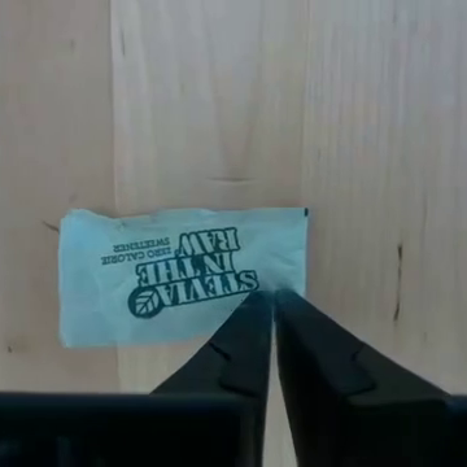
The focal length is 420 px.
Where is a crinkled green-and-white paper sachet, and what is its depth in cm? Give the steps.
Pixel: (161, 270)
Edges: (60, 278), (305, 275)
Apparent size = √((305 − 60)² + (278 − 275)²) = 245 px
Physical size ≈ 5.9 cm
Depth = focal length × physical size ÷ apparent size = 420 × 5.9 ÷ 245 = 10.1 cm
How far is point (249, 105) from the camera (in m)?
0.094
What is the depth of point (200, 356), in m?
0.070
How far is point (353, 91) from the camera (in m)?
0.091
